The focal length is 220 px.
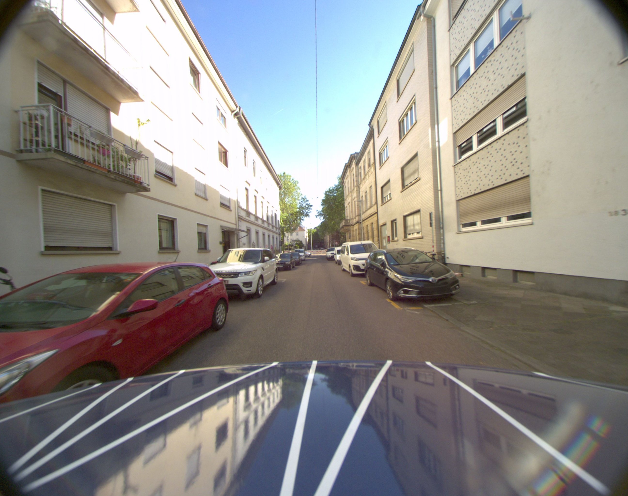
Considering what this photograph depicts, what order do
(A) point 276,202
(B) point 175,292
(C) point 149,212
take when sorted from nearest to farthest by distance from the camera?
(B) point 175,292, (C) point 149,212, (A) point 276,202

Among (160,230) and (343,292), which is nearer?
(343,292)

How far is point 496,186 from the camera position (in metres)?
7.13

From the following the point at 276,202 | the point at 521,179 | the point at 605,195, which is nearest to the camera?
the point at 605,195

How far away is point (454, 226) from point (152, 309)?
10442mm

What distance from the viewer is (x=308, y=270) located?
17892mm

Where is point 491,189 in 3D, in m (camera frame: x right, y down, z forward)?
(5.82, -2.01, 7.27)

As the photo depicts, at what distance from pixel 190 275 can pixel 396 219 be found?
555 inches

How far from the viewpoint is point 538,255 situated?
5843 mm

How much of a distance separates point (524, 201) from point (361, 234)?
22.5 meters

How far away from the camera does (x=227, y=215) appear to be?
15.3 m

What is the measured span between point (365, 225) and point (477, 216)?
18.4 m

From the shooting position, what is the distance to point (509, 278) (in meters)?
6.82

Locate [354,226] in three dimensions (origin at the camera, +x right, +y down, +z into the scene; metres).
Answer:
(5.59, -3.41, 31.77)

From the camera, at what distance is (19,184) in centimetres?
460

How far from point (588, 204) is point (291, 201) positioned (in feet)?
148

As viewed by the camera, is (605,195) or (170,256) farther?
(170,256)

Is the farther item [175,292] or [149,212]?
[149,212]

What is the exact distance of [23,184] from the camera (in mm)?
4668

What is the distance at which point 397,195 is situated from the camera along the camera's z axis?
1503 cm

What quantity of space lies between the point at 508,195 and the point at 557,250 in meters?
2.24

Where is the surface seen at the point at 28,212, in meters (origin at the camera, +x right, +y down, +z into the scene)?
(-6.14, -0.82, 4.72)

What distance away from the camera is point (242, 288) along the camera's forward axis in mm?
6955
